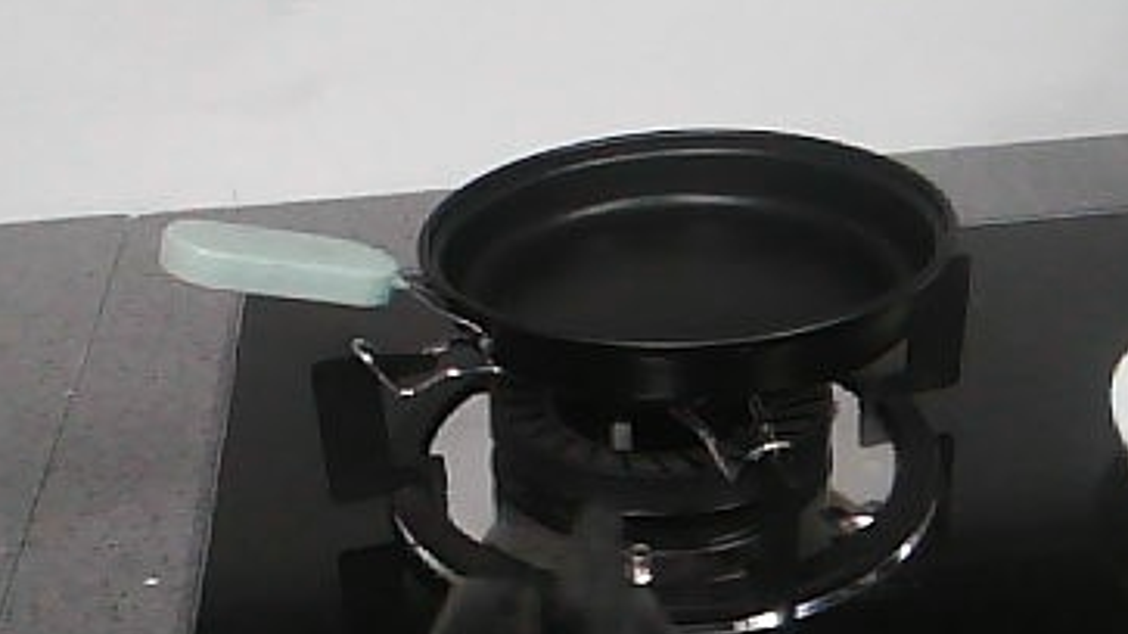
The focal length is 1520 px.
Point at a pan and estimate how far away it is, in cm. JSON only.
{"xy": [685, 265], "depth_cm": 51.6}
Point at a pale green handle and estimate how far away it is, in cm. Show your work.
Position in the image: (215, 256)
Edges: (163, 248), (400, 280)
Size in the image = √((400 − 163)² + (280 − 248)²) = 239 px
Real size ≈ 6.5 cm
Distance = focal length × real size / size in the image = 1520 × 6.5 / 239 = 41.3 cm
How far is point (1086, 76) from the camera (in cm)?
76.4
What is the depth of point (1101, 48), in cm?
75.7
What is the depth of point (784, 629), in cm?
43.5
